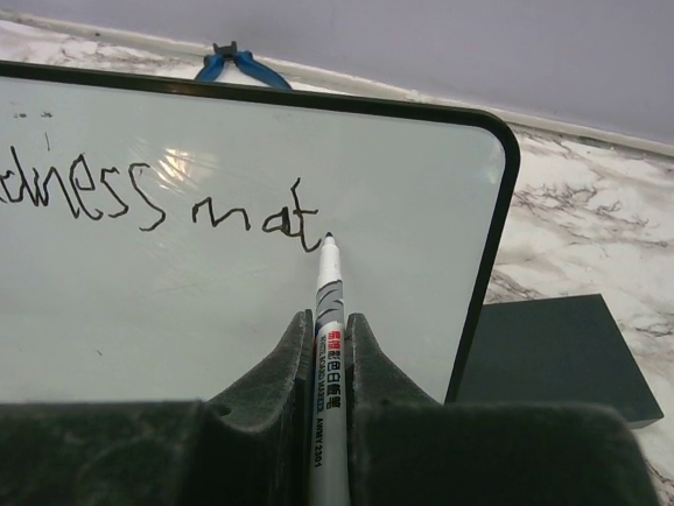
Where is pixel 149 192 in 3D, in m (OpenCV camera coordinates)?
(-0.083, -0.027, 0.207)

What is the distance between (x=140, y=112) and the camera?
190 millimetres

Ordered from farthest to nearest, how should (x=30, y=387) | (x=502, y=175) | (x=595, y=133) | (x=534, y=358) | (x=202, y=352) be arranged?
(x=595, y=133)
(x=534, y=358)
(x=30, y=387)
(x=202, y=352)
(x=502, y=175)

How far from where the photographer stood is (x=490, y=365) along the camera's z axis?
30.9cm

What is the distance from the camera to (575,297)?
1.136 feet

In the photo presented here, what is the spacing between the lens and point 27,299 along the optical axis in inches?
9.63

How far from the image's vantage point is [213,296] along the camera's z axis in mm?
229

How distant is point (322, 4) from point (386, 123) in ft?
1.342

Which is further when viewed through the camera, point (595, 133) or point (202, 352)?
point (595, 133)

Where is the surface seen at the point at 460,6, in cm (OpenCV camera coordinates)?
(12.9, -25.7, 47.5)

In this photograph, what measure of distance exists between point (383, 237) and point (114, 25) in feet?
1.950

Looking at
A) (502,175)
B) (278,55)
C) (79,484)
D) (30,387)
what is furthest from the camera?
(278,55)

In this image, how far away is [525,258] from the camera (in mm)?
400

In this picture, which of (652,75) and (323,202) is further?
(652,75)

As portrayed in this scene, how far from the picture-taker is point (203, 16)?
572mm

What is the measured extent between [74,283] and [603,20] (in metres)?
0.513

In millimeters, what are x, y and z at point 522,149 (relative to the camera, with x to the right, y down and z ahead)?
(203, -112, 491)

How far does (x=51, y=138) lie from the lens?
0.656 feet

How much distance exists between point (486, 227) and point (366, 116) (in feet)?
0.227

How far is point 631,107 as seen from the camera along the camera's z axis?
0.501 m

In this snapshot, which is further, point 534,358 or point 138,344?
point 534,358

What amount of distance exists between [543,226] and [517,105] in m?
0.190

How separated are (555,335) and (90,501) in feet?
1.133
